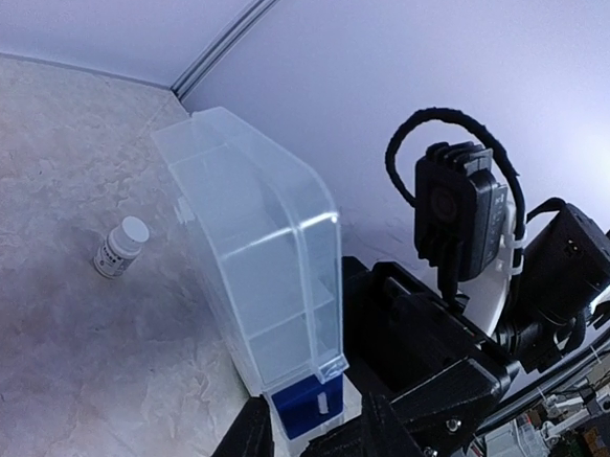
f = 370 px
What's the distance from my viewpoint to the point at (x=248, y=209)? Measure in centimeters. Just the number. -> 6.6
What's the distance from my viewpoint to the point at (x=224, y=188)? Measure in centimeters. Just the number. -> 7.1
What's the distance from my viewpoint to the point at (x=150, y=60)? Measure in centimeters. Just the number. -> 63.1
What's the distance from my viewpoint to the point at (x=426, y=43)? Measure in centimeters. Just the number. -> 62.2
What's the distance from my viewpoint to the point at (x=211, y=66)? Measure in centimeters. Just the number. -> 76.2
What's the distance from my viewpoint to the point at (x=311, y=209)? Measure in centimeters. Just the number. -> 6.6
